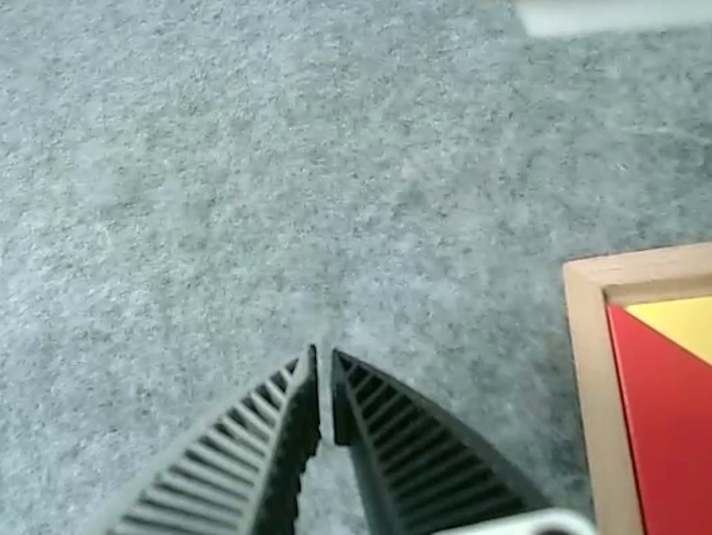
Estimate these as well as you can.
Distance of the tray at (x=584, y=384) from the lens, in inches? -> Around 5.6 inches.
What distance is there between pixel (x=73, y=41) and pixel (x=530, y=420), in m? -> Around 0.276 metres.
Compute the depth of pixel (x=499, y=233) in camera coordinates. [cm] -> Around 17.4 centimetres.
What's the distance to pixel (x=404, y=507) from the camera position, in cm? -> Around 8.4 centimetres.
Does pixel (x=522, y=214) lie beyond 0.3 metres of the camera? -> Nope.
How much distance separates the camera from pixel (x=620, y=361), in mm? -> Around 139 millimetres.
